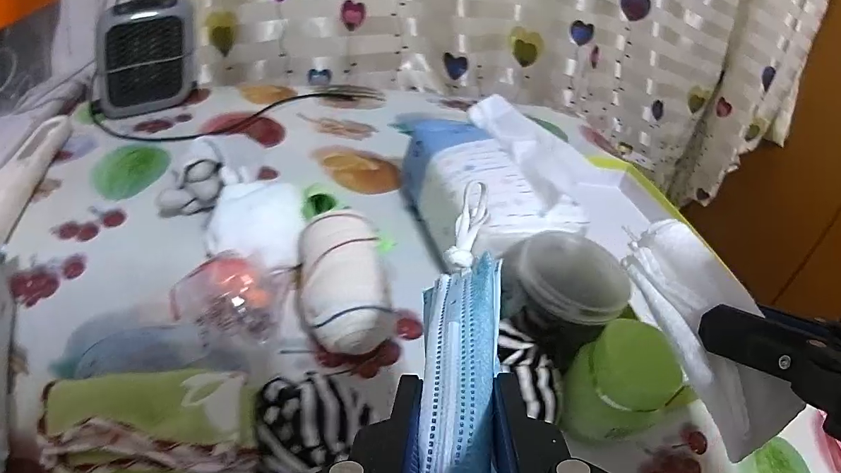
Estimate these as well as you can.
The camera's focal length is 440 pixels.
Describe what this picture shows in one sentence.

A gripper holds a folded blue face mask above a fruit-patterned tablecloth cluttered with household items, with a curtain behind.

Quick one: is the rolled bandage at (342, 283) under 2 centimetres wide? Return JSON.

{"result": false}

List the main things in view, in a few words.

Face mask, bandage roll, tissue pack, tubs, towel, striped cloth, heater-like box, curtain

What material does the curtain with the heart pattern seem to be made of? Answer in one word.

Fabric

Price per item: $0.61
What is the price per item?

$0.61 per item

